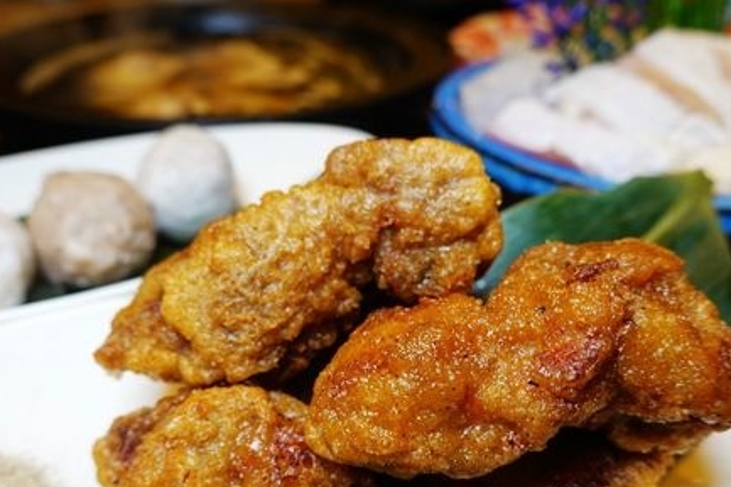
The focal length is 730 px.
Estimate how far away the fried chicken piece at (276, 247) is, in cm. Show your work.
Edges: (101, 365), (489, 178)
True size ≈ 12.1 cm
Apparent size = √((489 - 101)² + (365 - 178)²) = 431 px
Depth = focal length · true size / apparent size = 730 · 12.1 / 431 = 20.5 cm
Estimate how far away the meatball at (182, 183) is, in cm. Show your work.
Edges: (165, 130), (209, 223)
True size ≈ 4.1 cm
Apparent size = √((209 - 165)² + (223 - 130)²) = 103 px
Depth = focal length · true size / apparent size = 730 · 4.1 / 103 = 29.1 cm
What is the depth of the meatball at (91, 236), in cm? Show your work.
Edges: (26, 225), (155, 225)
True size ≈ 4.6 cm
Apparent size = 155 - 26 = 129 px
Depth = focal length · true size / apparent size = 730 · 4.6 / 129 = 26.0 cm
